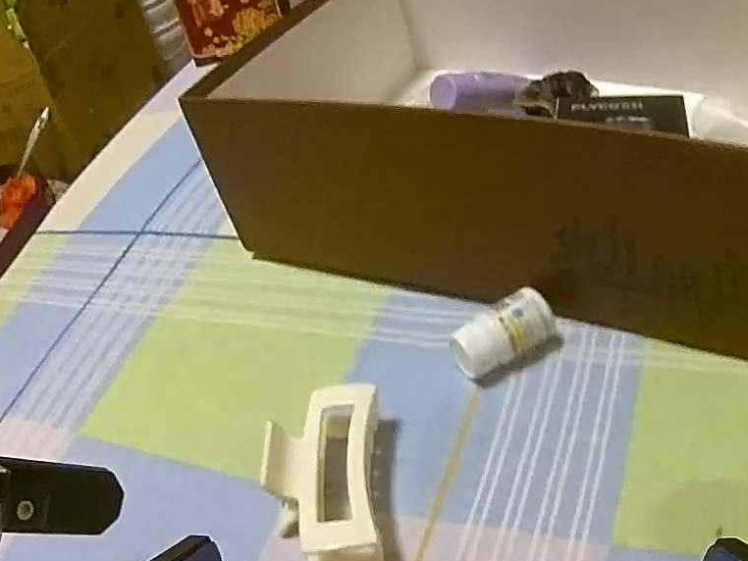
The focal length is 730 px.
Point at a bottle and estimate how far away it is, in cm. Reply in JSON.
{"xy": [504, 335], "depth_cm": 34.1}
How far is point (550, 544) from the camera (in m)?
0.288
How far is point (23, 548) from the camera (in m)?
0.322
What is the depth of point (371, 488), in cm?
32.0
